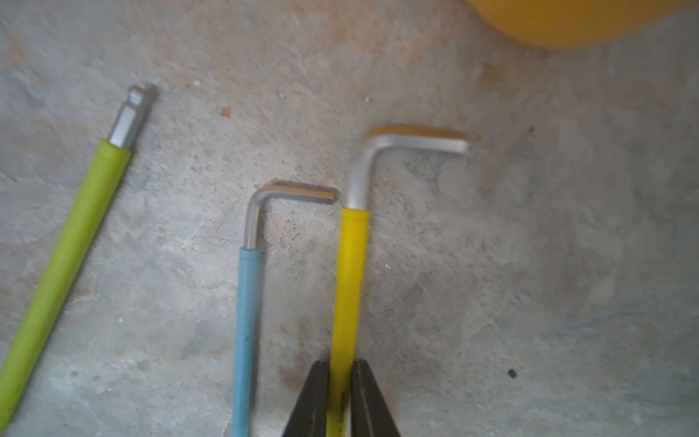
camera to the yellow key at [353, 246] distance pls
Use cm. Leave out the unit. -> 8.2
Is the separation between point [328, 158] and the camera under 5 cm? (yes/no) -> no
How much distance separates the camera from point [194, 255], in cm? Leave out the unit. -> 9.1
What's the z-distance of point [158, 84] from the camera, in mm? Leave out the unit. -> 81
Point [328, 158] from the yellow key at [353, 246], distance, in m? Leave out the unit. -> 0.030
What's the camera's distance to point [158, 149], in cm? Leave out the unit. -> 8.4
